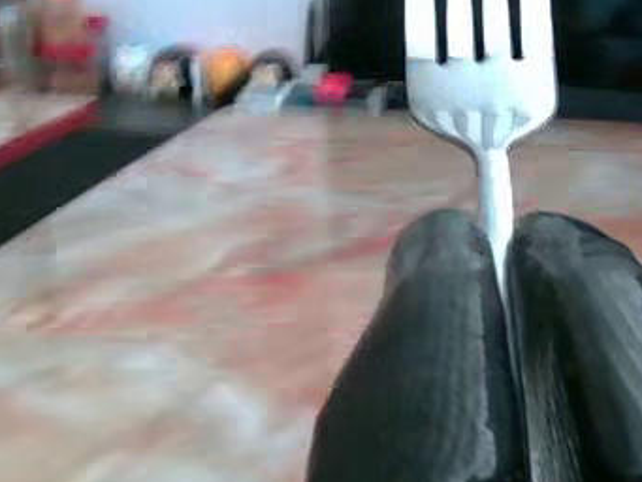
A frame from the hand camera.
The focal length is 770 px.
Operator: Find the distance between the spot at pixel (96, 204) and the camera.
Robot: ~22.0 inches
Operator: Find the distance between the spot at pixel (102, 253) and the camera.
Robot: ~18.5 inches
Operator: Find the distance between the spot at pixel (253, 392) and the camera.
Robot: ~12.6 inches
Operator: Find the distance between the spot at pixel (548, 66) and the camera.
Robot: ~4.6 inches
